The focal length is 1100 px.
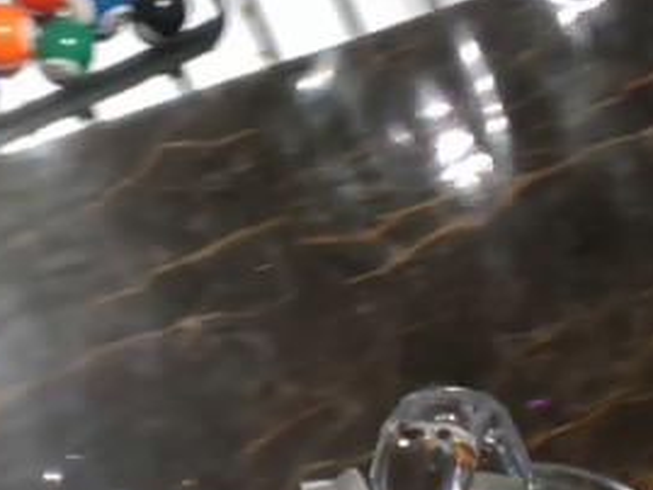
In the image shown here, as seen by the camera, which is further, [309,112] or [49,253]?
[309,112]

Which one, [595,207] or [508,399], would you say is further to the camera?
[595,207]

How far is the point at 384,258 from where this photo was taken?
1.592ft

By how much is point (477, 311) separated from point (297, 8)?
158 millimetres

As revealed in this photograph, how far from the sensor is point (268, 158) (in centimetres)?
47.3

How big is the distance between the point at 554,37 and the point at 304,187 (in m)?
0.155

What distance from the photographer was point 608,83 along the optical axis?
0.550 metres

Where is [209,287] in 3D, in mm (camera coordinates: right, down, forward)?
(-48, 18, 452)

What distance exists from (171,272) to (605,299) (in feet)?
0.681

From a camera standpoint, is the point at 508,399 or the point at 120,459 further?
the point at 508,399

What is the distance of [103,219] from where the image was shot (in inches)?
17.32

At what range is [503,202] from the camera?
0.514 m

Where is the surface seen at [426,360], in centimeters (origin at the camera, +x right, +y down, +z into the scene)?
(4.3, 5.0, 48.3)

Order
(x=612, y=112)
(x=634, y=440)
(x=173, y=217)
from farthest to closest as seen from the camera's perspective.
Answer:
(x=612, y=112) > (x=634, y=440) > (x=173, y=217)

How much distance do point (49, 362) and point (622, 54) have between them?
31.8cm

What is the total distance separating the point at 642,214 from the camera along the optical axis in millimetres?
542

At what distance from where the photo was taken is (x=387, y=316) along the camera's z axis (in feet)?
1.575

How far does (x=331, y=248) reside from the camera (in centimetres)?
47.6

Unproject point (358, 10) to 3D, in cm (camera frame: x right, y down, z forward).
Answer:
(1.4, -10.8, 51.1)

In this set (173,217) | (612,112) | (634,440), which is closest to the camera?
(173,217)

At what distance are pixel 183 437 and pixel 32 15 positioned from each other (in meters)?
0.181

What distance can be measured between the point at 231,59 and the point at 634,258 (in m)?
0.212

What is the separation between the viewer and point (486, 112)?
20.49 inches
